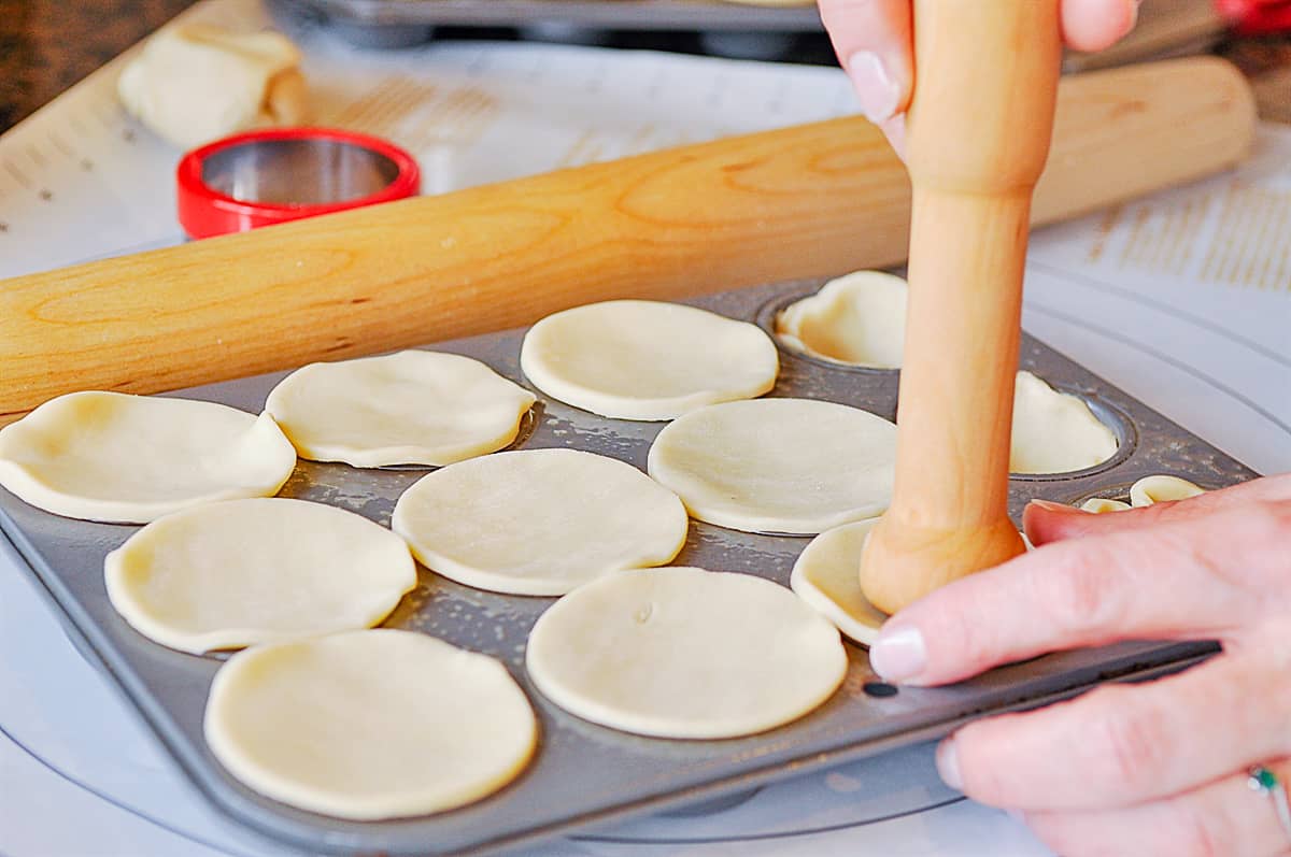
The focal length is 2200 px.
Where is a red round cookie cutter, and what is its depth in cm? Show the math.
Pixel: (286, 177)
Endpoints: (179, 193), (415, 161)
Apparent size = √((415 − 179)² + (193 − 161)²) = 238 px
Actual size ≈ 7.0 cm
Depth = focal length × actual size / apparent size = 2200 × 7.0 / 238 = 64.7 cm
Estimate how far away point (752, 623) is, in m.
0.418
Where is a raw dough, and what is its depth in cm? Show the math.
Pixel: (369, 723)
Endpoints: (207, 715), (535, 730)
Apparent size = √((535 − 207)² + (730 − 715)²) = 328 px
Actual size ≈ 5.8 cm
Depth = focal length × actual size / apparent size = 2200 × 5.8 / 328 = 38.9 cm
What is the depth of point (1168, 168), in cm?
74.0
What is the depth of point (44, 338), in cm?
50.7
